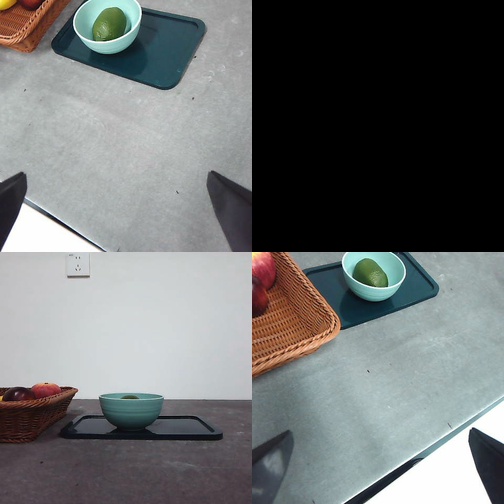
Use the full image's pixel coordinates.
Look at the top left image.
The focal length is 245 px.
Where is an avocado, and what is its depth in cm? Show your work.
Pixel: (108, 23)
Endpoints: (93, 24), (126, 24)
Size in the image = 126 − 93 = 33 px
Physical size ≈ 5.9 cm
Distance from the camera = focal length × physical size / size in the image = 245 × 5.9 / 33 = 43.8 cm
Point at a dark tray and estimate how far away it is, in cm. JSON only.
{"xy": [167, 50], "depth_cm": 44.7}
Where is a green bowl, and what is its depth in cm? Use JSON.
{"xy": [96, 41], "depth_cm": 40.3}
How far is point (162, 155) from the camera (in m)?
0.362
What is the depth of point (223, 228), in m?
0.107
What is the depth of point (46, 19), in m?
0.500
